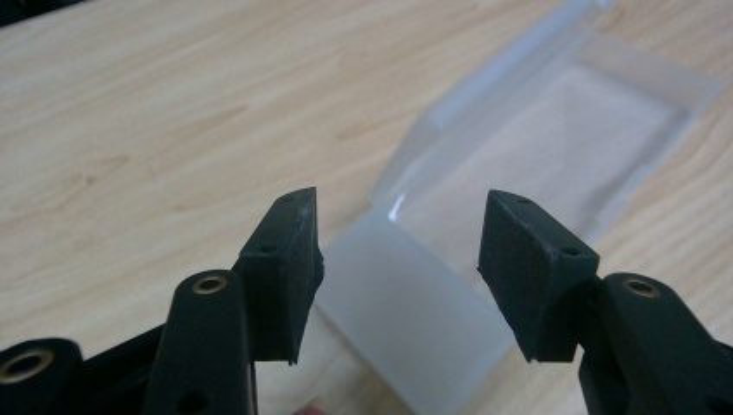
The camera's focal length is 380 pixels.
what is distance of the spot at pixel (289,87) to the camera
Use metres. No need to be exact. 0.23 metres
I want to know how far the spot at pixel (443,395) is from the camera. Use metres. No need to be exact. 0.13 metres
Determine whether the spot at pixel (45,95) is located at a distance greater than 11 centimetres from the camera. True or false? true
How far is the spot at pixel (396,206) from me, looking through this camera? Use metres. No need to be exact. 0.18 metres
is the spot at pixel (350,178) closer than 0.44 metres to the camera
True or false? true
